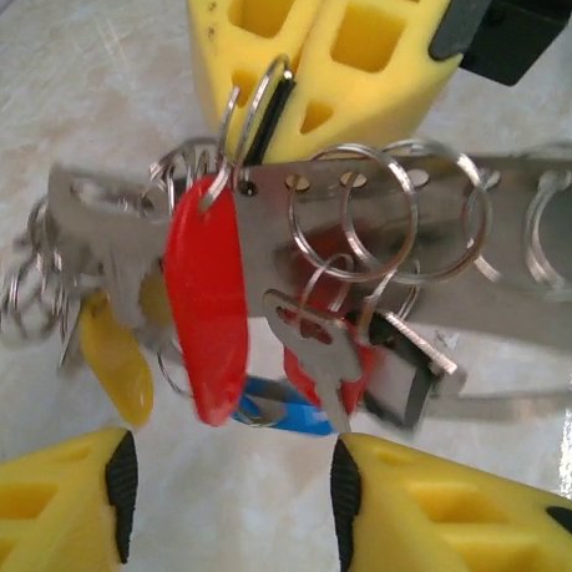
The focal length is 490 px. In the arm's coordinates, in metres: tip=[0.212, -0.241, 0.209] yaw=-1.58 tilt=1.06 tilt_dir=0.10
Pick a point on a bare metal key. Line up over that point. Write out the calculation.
Bare metal key: at (319, 348)
Spot straight below the gripper: (305, 551)
Error right in the image ≈ 0.018 m
Error up in the image ≈ 0.017 m
Image right, in the arm's axes = (cos(yaw), sin(yaw)) = (cos(-1.58), sin(-1.58)) = (-0.009, -1.000)
Image up, in the arm's axes = (-sin(yaw), cos(yaw)) = (1.000, -0.009)
Move = error right × image right + error up × image up = 0.018 × (-0.009, -1.000) + 0.017 × (1.000, -0.009) = (0.017, -0.018) m
New position = tip + move = (0.212, -0.241) + (0.017, -0.018) = (0.229, -0.259) m
Length of the move = √(0.017² + (-0.018)²) = 0.025 m
Lined up before moving (within 0.02 m)? 0.025 ≥ 0.02, so no
